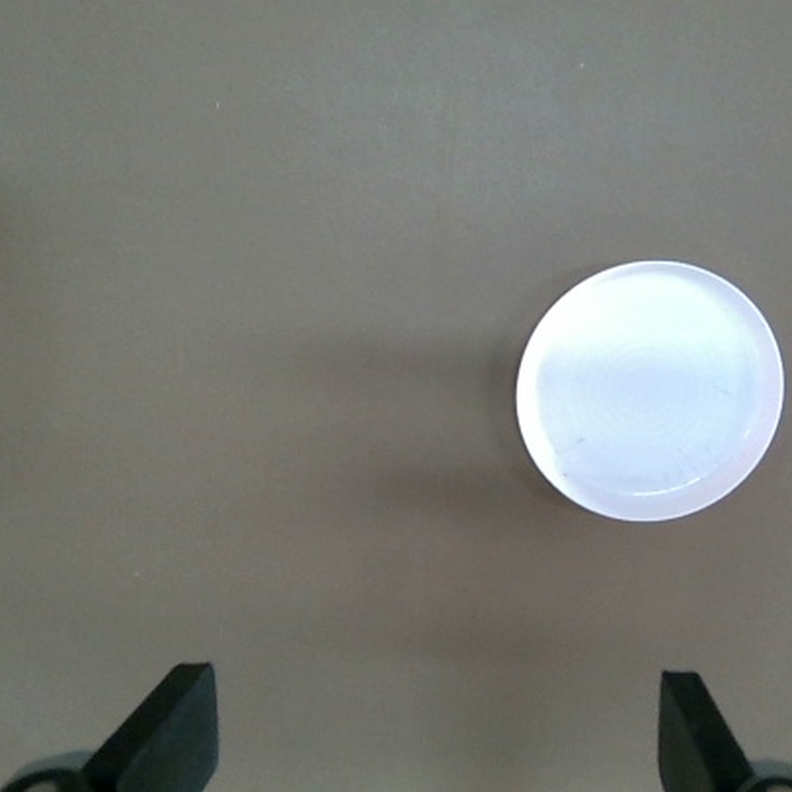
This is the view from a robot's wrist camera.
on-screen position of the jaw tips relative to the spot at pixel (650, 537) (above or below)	below
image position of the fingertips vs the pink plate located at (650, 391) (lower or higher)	lower
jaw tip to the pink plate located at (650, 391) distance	39.8 centimetres
